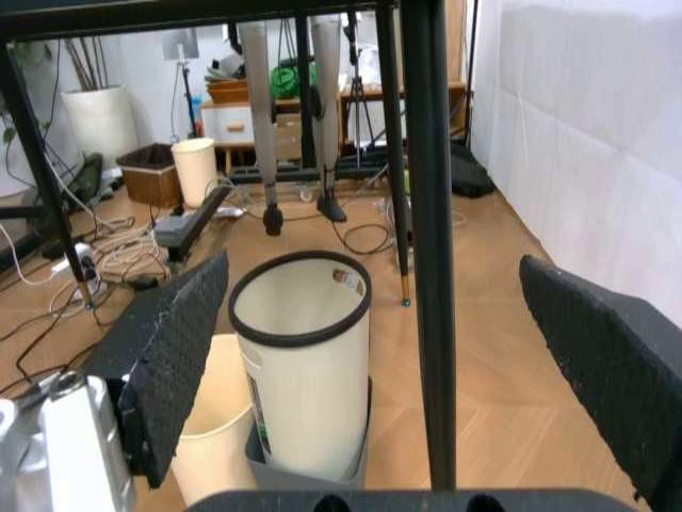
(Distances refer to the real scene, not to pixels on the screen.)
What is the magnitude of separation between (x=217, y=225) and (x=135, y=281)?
0.553 metres

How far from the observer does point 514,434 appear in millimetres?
854

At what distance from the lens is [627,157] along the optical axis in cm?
92.0

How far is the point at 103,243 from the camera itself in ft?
6.017

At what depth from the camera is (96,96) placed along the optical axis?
92.33 inches

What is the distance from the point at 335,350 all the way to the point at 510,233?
1420 mm

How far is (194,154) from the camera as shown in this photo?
6.626 ft

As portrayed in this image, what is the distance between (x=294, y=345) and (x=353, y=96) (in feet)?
6.749

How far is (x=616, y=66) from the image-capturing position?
944 millimetres

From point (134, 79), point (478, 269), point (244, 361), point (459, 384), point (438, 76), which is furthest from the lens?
point (134, 79)

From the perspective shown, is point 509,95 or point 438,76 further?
point 509,95

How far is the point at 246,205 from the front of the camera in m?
2.124

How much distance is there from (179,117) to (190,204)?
1.007 meters

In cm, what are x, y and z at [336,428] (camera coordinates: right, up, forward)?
(-0.4, -19.4, 52.2)

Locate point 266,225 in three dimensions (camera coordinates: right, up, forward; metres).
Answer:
(-0.284, 0.094, 1.373)

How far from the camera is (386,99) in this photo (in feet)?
3.318

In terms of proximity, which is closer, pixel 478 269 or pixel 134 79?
pixel 478 269

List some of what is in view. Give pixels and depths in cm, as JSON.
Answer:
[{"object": "black leg", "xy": [426, 235], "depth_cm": 40.2}]
